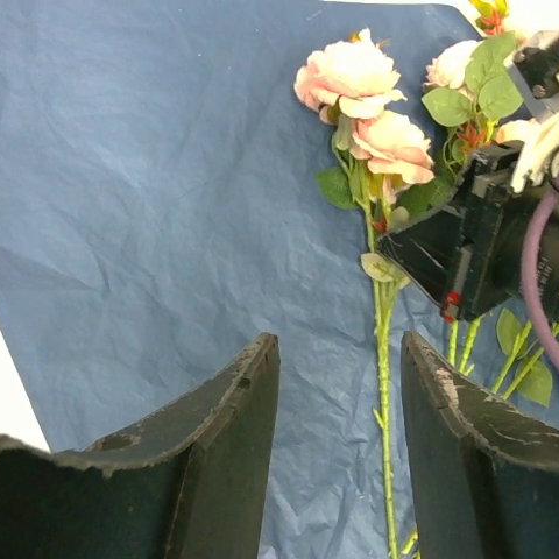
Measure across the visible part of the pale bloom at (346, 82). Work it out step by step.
Physical size: about 6.8 cm
Endpoints: (303, 103), (392, 62)
Size in pixels = sqrt((392 - 303)^2 + (103 - 62)^2) = 98 px
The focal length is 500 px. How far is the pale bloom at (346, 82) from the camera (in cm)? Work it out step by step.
Distance = focal length * physical size / size in pixels = 500 * 6.8 / 98 = 34.7 cm
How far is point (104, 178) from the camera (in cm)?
30.3
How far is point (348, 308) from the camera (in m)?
0.366
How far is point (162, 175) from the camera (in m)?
0.319
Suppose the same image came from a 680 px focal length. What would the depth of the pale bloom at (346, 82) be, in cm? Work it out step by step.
Distance = focal length * physical size / size in pixels = 680 * 6.8 / 98 = 47.2 cm
